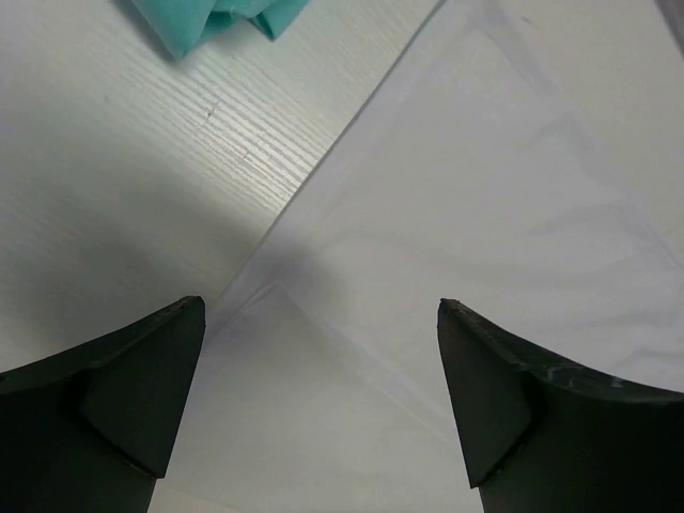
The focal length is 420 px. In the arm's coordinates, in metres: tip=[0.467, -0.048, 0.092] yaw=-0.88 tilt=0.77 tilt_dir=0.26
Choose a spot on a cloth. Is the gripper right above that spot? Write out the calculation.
Cloth: at (184, 24)
Spot straight below the gripper: (268, 265)
Gap right in the picture ≈ -0.038 m
Gap up in the picture ≈ 0.102 m
Picture right, in the arm's axes = (cos(yaw), sin(yaw)) = (cos(-0.88), sin(-0.88)) = (0.637, -0.771)
Picture up, in the arm's axes = (-sin(yaw), cos(yaw)) = (0.771, 0.637)
Move = gap right × picture right + gap up × picture up = -0.038 × (0.637, -0.771) + 0.102 × (0.771, 0.637) = (0.054, 0.094) m
Target = tip + move = (0.467, -0.048) + (0.054, 0.094) = (0.521, 0.046) m
Length of the move = √(0.054² + 0.094²) = 0.108 m
Lined up (within 0.02 m)? 0.108 ≥ 0.02, so no
